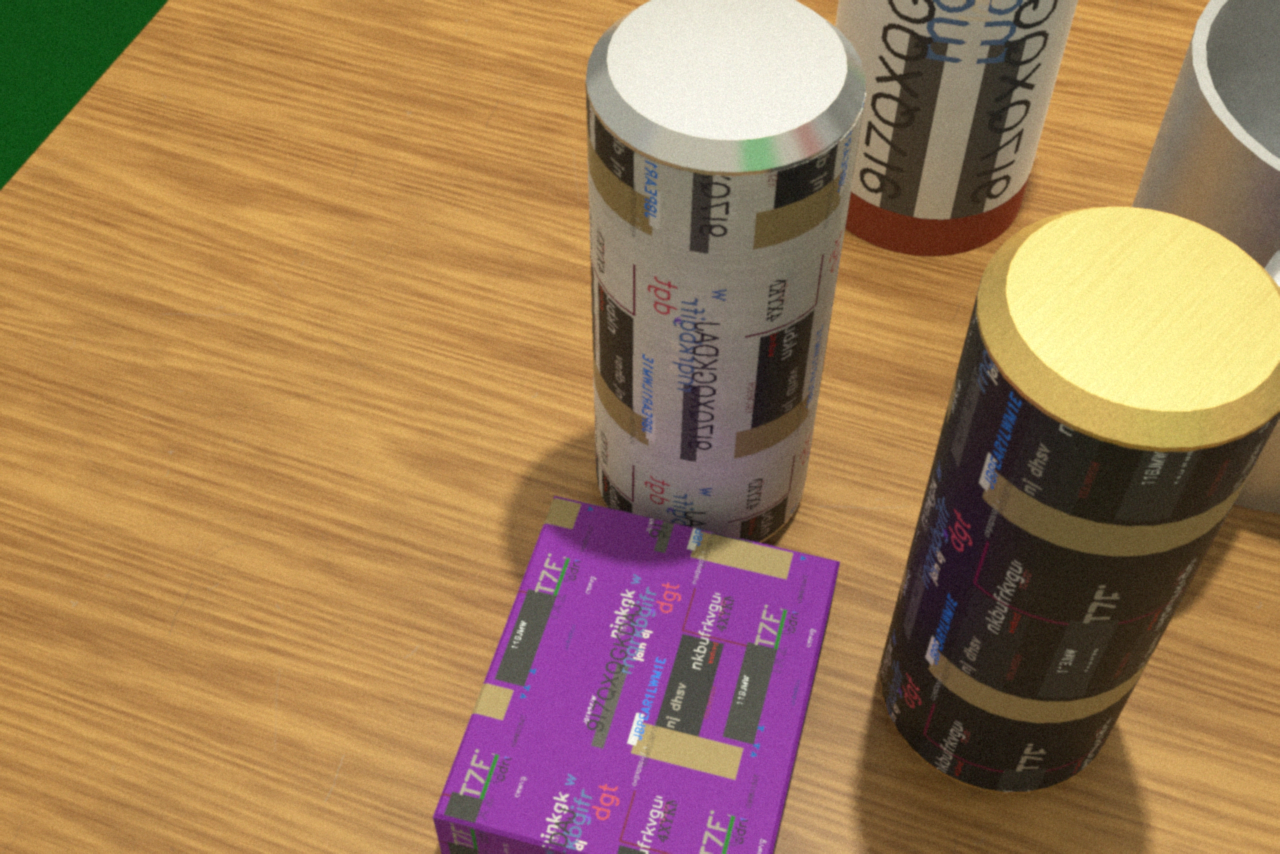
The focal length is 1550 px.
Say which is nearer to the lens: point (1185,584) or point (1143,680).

point (1185,584)

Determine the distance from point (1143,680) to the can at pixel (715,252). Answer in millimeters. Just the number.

154

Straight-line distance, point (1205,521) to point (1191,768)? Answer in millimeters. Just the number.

108

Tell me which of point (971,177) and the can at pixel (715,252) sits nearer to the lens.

can at pixel (715,252)

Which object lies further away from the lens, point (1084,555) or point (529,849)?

point (529,849)

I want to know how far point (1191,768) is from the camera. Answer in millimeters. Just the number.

349

